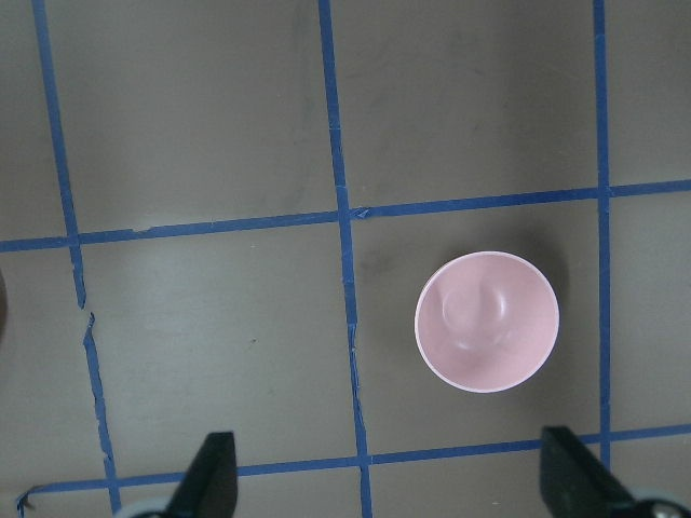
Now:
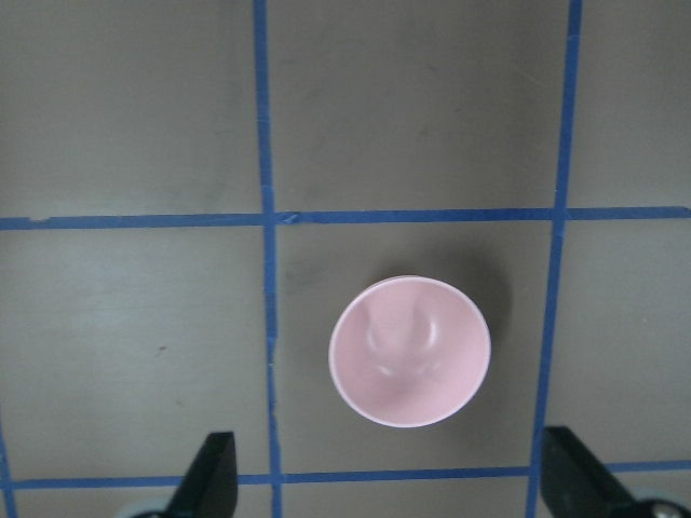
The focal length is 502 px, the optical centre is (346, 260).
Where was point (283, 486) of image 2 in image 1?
[370, 467]
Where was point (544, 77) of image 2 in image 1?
[578, 72]
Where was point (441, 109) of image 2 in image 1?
[490, 107]
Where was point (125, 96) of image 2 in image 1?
[216, 117]
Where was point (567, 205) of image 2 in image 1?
[610, 184]
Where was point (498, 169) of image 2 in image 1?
[545, 156]
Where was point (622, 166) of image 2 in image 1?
[655, 144]
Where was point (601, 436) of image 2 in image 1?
[664, 398]
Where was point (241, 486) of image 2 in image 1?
[329, 470]
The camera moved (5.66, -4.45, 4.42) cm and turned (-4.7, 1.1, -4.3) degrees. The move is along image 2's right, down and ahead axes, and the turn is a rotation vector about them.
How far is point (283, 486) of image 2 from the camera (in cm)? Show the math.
In image 1: (370, 467)
Lens distortion: small
Corrected for the turn = (370, 467) rotated by (4.7, -1.1, 4.3) degrees = (346, 421)
Shift in y = 421 - 486 = -65 px
Pixels from centre = 421 - 260 = 161 px
Depth = (focal length · move down - pixels from centre · move ahead) / shift = (502 · (-4.45) - 161 · 4.42) / (-65) = (-2233.9 - 711.62) / (-65) = -2945.52 / (-65) = 45.3 cm
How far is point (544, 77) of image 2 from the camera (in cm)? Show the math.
In image 1: (578, 72)
Lens distortion: small
Corrected for the turn = (578, 72) rotated by (4.7, -1.1, 4.3) degrees = (589, 44)
Shift in x = 589 - 544 = 45 px
Pixels from centre = 589 - 346 = 243 px
Depth = (focal length · move right - pixels from centre · move ahead) / shift = (502 · 5.66 - 243 · 4.42) / 45 = (2841.32 - 1074.06) / 45 = 1767.26 / 45 = 39.3 cm
